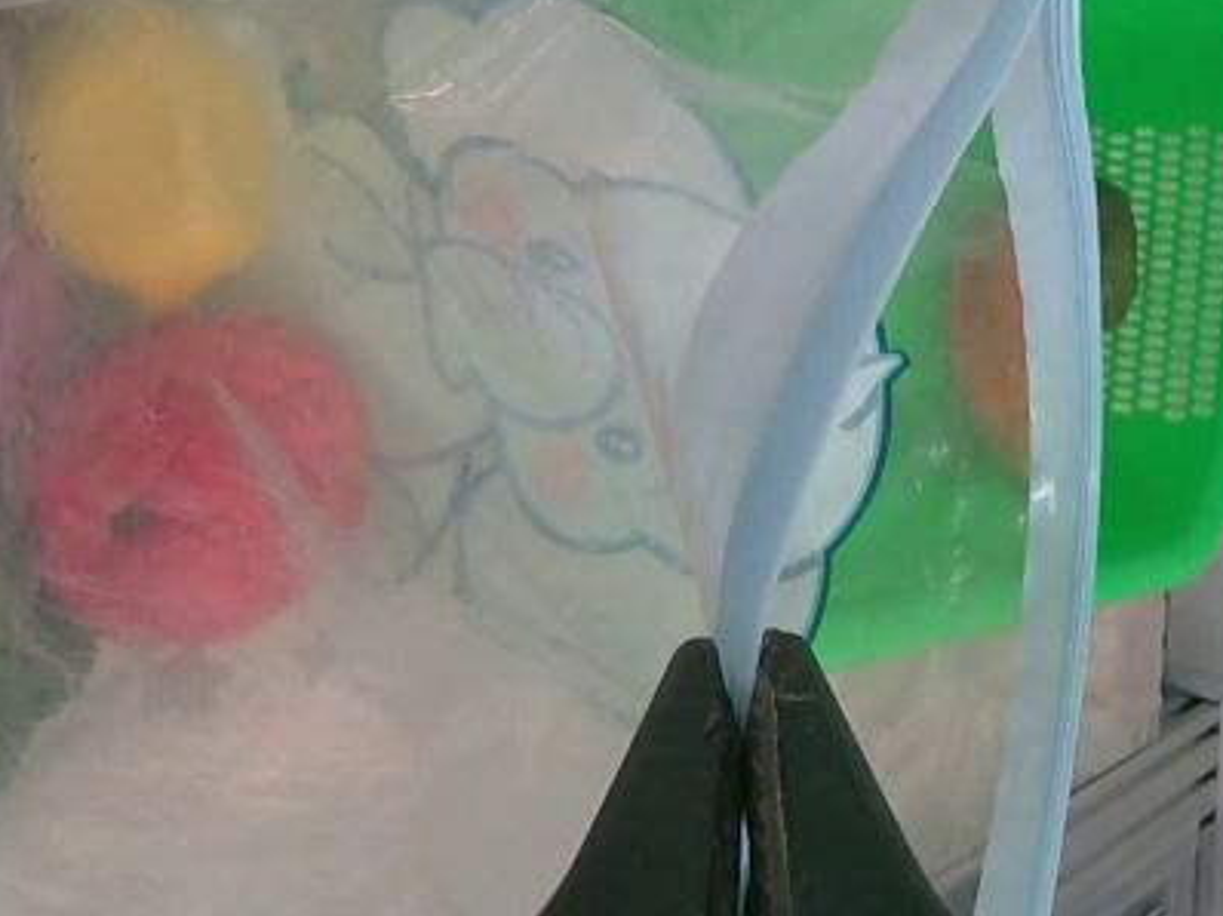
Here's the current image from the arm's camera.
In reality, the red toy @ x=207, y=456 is 8cm wide.
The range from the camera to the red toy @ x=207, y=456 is 30cm.
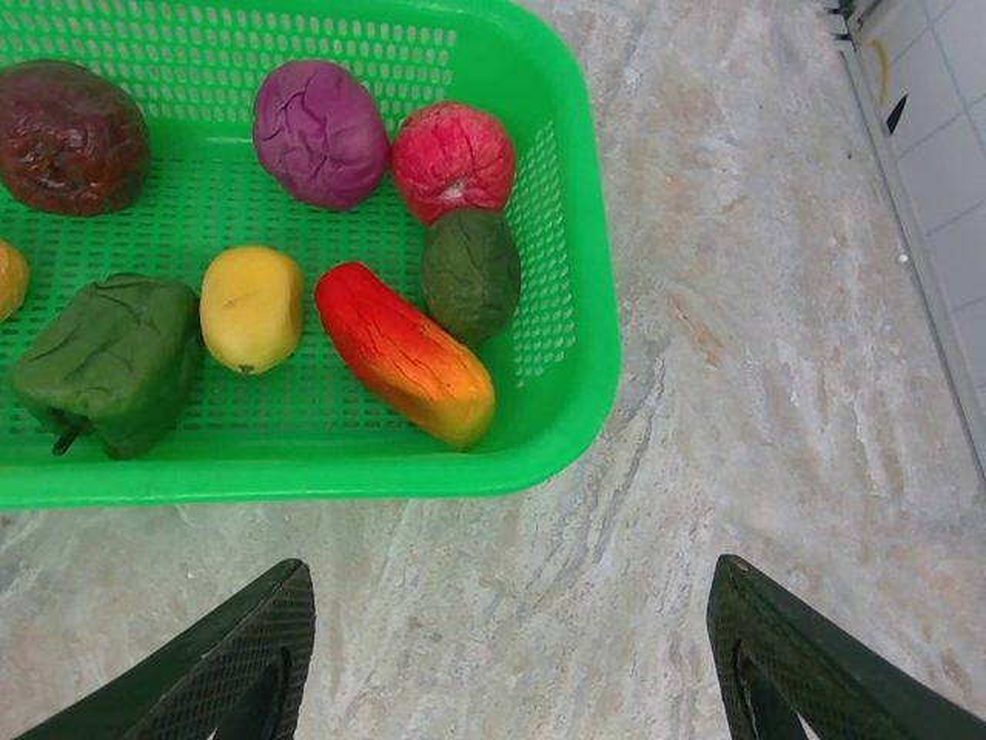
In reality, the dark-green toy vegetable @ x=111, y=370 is 9cm wide.
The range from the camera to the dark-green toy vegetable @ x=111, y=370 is 26cm.
